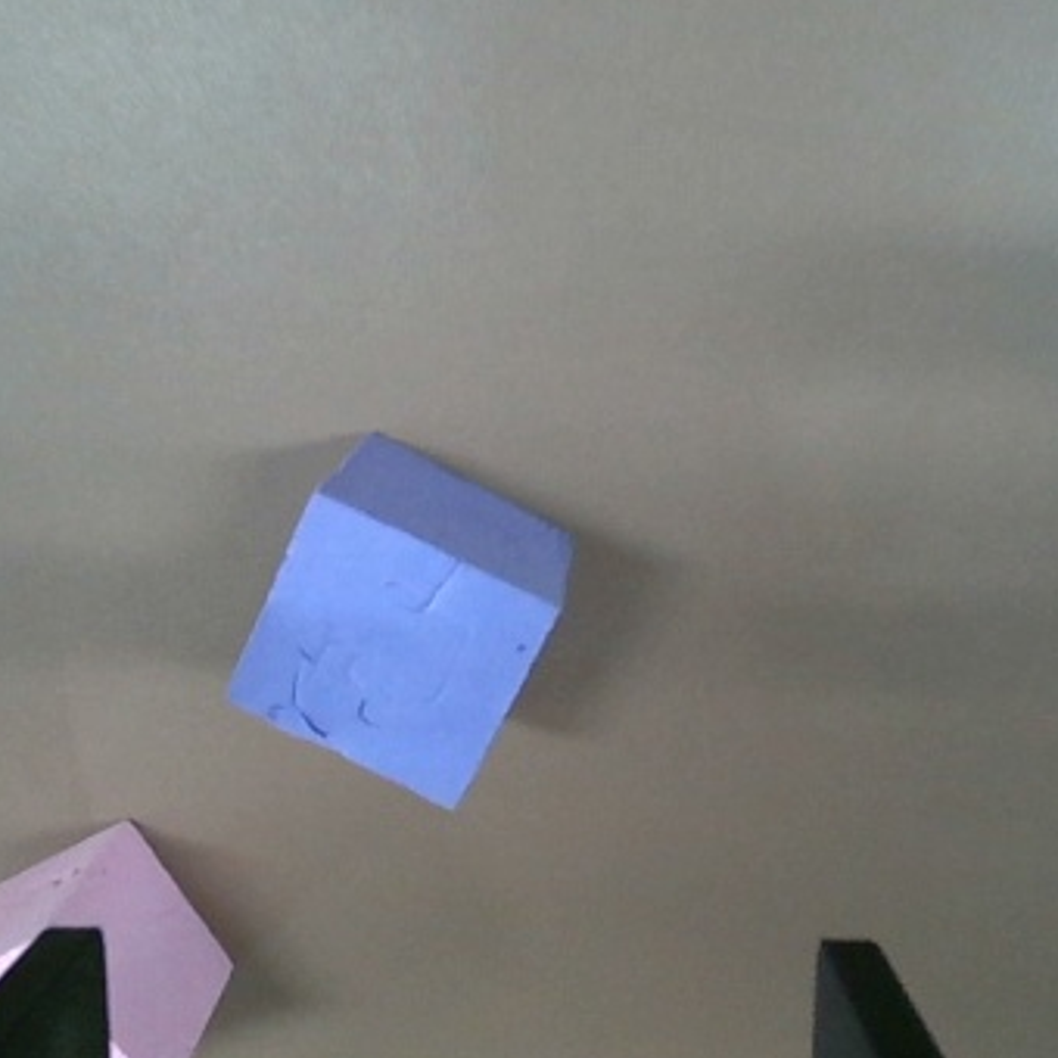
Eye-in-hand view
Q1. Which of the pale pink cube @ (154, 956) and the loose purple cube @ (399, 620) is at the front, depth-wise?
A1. The loose purple cube

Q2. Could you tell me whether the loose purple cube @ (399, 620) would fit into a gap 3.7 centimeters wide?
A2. No

